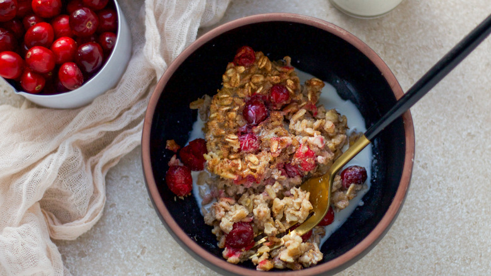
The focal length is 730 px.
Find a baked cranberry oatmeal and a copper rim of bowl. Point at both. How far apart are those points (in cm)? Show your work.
Baked cranberry oatmeal: at (264, 161), depth ~ 40.9 cm
Copper rim of bowl: at (345, 255), depth ~ 38.2 cm
Offset across the image ~ 6.4 cm
Depth offset = 40.9 - 38.2 = 2.7 cm
Distance = sqrt(offset across the image**2 + depth offset**2) = sqrt(6.4**2 + 2.7**2) = 6.9 cm
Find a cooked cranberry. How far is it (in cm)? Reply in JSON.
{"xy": [194, 154], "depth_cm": 42.8}
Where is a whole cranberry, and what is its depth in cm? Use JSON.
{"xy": [89, 57], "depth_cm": 41.1}
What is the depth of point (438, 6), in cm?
46.5
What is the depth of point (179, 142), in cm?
43.7
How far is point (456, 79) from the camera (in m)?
0.460
